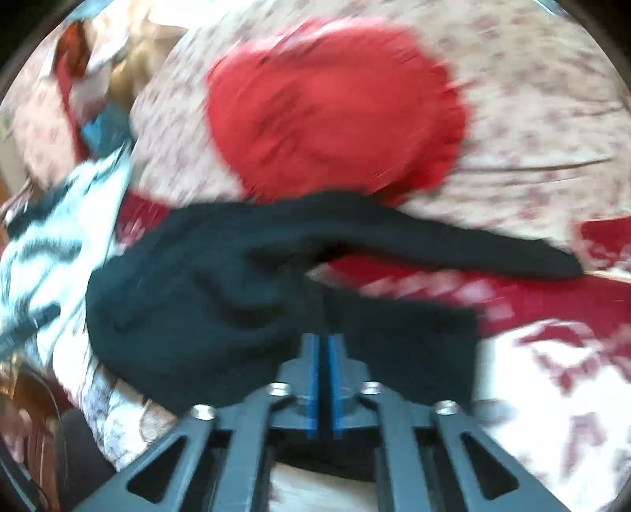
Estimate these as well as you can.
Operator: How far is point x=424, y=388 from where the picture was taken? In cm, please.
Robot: I'd estimate 11.6 cm.
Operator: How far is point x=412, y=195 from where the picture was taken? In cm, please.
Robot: I'd estimate 36.3 cm.
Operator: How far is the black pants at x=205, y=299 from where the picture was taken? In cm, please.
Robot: I'd estimate 18.6 cm.
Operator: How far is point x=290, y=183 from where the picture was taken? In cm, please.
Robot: I'd estimate 34.7 cm.
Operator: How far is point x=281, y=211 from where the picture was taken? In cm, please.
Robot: I'd estimate 24.4 cm.
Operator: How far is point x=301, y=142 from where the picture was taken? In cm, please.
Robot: I'd estimate 29.1 cm.
